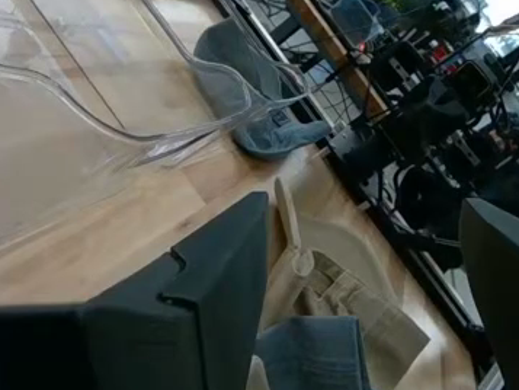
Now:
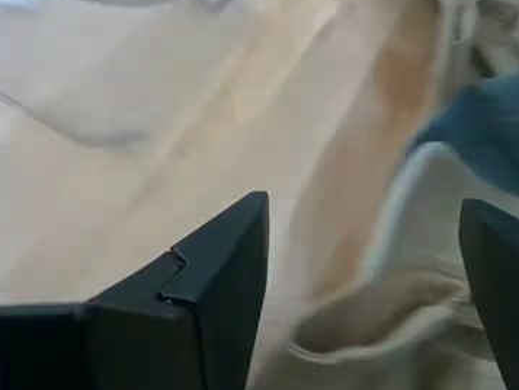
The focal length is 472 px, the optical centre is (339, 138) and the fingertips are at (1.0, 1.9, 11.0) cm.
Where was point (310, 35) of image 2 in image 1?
[173, 222]
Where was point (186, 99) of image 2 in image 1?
[41, 224]
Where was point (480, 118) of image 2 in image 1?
[297, 348]
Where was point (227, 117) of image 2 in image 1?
[71, 263]
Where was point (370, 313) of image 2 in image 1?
out of view
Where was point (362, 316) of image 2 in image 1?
out of view
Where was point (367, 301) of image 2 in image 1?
out of view
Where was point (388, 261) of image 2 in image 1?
out of view
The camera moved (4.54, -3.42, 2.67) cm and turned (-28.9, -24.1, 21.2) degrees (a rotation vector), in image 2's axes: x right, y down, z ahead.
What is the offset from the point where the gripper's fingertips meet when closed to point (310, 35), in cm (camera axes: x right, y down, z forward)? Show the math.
In image 1: (173, 222)
Lens distortion: small
With the camera's turn undone = (173, 222) rotated by (28.9, 24.1, -21.2) degrees = (372, -2)
Shift in x = 372 - 310 = 62 px
Pixels from centre = 372 - 339 = 33 px
Depth = (focal length × move right - pixels from centre × move ahead) / shift = (472 × 4.54 - 33 × 2.67) / 62 = (2142.88 - 88.11) / 62 = 2054.77 / 62 = 33.1 cm
Right of the camera = (x - centre x) × depth / focal length = (310 - 339) × 33.1 / 472 = -2.0 cm
Down from the camera = (y - centre y) × depth / focal length = (35 - 138) × 33.1 / 472 = -7.2 cm
Offset = (right, down, depth) - fingertips = (-2.0, -7.2, 33.1) - (1.0, 1.9, 11.0) = (-3.0, -9.1, 22.1) cm
Between the fingers? no
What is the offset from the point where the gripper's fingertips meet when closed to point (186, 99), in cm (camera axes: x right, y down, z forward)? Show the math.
In image 1: (41, 224)
Lens distortion: small
With the camera's turn undone = (41, 224) rotated by (28.9, 24.1, -21.2) degrees = (272, 42)
Shift in x = 272 - 186 = 86 px
Pixels from centre = 272 - 339 = -67 px
Depth = (focal length × move right - pixels from centre × move ahead) / shift = (472 × 4.54 - (-67) × 2.67) / 86 = (2142.88 - (-178.89)) / 86 = 2321.77 / 86 = 27.0 cm
Right of the camera = (x - centre x) × depth / focal length = (186 - 339) × 27.0 / 472 = -8.8 cm
Down from the camera = (y - centre y) × depth / focal length = (99 - 138) × 27.0 / 472 = -2.2 cm
Offset = (right, down, depth) - fingertips = (-8.8, -2.2, 27.0) - (1.0, 1.9, 11.0) = (-9.8, -4.1, 16.0) cm
Between the fingers? no
